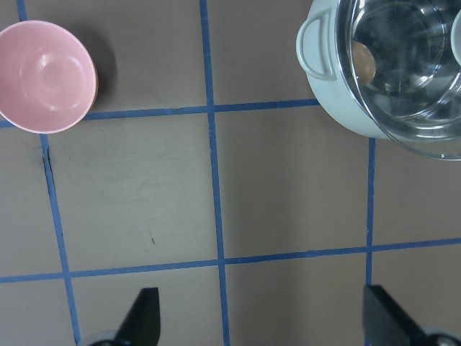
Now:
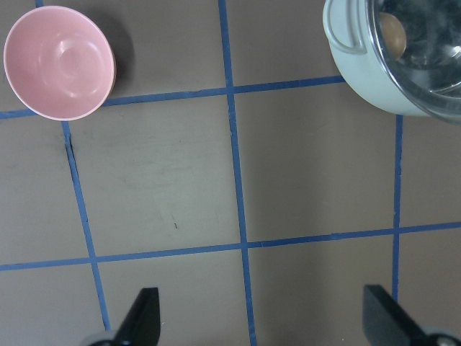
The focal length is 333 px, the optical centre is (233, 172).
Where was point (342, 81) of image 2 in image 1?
[317, 104]
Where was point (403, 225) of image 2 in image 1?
[375, 243]
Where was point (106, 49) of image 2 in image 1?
[89, 64]
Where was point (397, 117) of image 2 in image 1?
[370, 139]
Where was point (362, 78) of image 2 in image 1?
[336, 103]
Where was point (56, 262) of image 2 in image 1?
[28, 277]
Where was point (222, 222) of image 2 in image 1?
[200, 238]
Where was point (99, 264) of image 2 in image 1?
[72, 279]
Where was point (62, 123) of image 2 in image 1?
[40, 136]
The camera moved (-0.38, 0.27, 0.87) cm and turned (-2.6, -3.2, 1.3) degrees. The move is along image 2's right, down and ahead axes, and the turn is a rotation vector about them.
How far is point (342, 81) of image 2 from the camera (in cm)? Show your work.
Match in image 1: (317, 104)
Lens distortion: small
With the camera's turn undone = (317, 104) rotated by (2.6, 3.2, -1.3) degrees = (336, 85)
Shift in x = 336 - 342 = -6 px, too small to triangulate
Depth by eye ≈ 46.5 cm
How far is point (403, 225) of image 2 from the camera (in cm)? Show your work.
Match in image 1: (375, 243)
Lens distortion: small
With the camera's turn undone = (375, 243) rotated by (2.6, 3.2, -1.3) degrees = (398, 225)
Shift in x = 398 - 403 = -5 px, too small to triangulate
Depth by eye ≈ 51.7 cm
